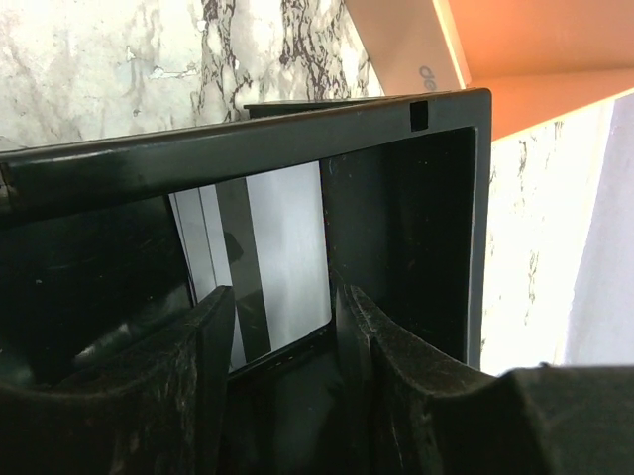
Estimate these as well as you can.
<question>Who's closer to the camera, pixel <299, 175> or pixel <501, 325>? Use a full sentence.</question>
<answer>Looking at pixel <299, 175> and pixel <501, 325>, what sits nearer the lens is pixel <299, 175>.</answer>
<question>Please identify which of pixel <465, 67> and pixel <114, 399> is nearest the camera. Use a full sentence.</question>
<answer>Comparing pixel <465, 67> and pixel <114, 399>, the smaller distance from the camera belongs to pixel <114, 399>.</answer>
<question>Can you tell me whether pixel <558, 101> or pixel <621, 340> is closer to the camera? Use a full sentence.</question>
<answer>Between pixel <558, 101> and pixel <621, 340>, the one that comes first in depth is pixel <558, 101>.</answer>
